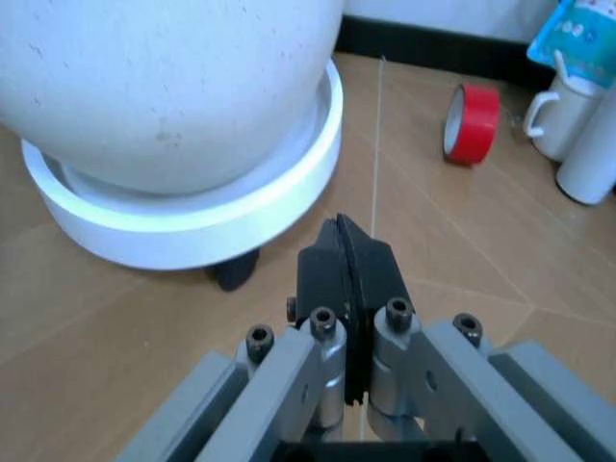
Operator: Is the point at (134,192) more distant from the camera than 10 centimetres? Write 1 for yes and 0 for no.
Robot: 1
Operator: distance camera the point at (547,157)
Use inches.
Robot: 20.7
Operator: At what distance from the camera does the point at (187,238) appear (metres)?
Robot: 0.297
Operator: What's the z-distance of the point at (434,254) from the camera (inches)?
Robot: 16.5
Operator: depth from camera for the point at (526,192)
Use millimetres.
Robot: 484
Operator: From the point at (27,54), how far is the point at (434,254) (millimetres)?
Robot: 429
